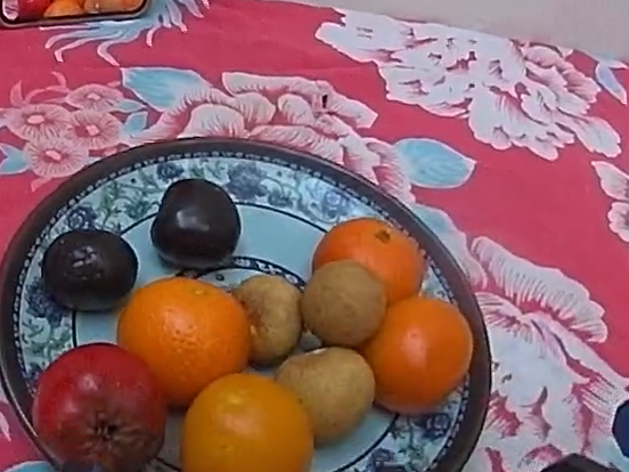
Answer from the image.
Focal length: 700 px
Measuring horizontal pixel position from the image's left edge, is the red fruit at (97,409) nearer to that edge than the tan round fruit at (344,296)?
Yes
To drag the tan round fruit at (344,296) away from the red fruit at (97,409), should I pull it rightward in the picture?
Yes
If your eyes travel down the frame, which of the red fruit at (97,409) or the tan round fruit at (344,296) is the final one they meet?
The red fruit
